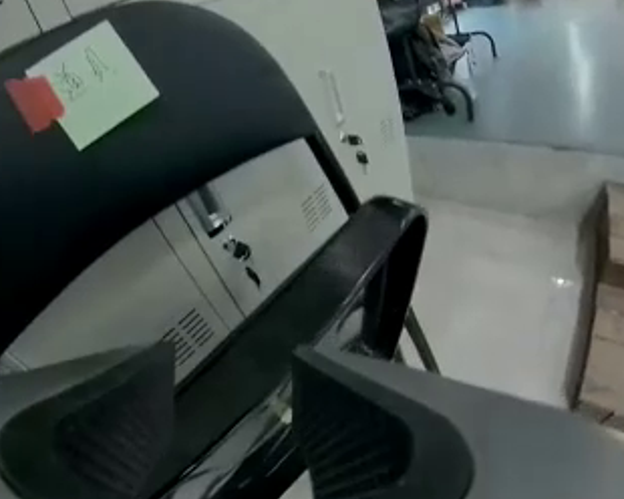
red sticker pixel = (33, 105)
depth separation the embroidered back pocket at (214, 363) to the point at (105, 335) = no embroidered back pocket in this image
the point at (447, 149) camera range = 114.7 cm
